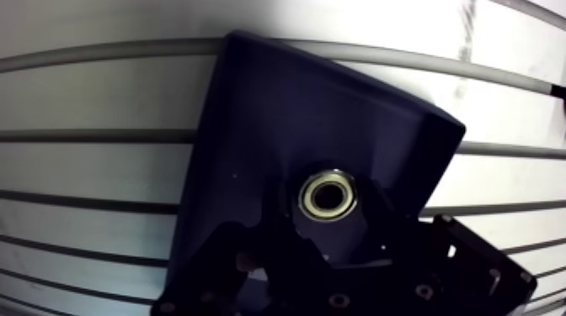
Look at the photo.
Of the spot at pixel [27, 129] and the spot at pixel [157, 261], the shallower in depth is the spot at pixel [27, 129].
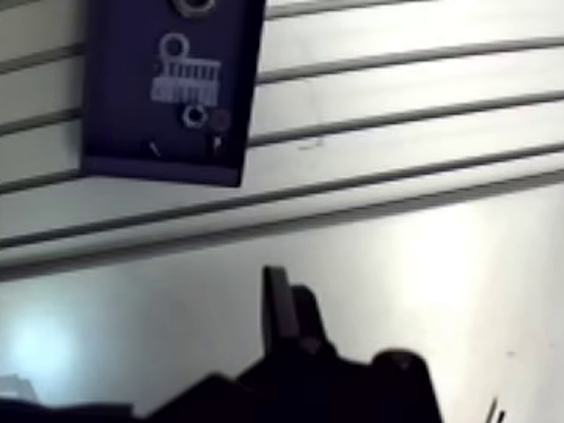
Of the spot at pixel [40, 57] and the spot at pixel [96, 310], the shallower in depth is the spot at pixel [40, 57].
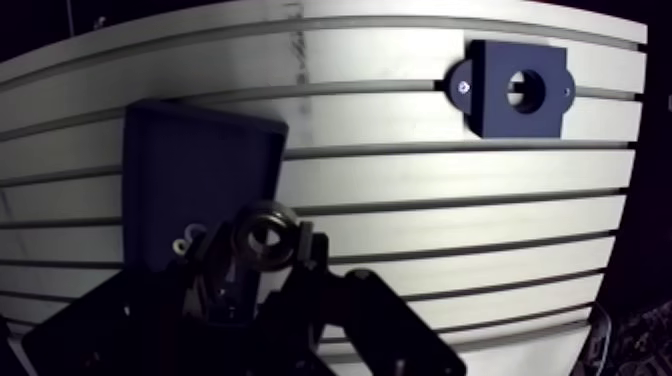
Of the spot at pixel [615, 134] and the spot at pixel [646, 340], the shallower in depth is the spot at pixel [615, 134].
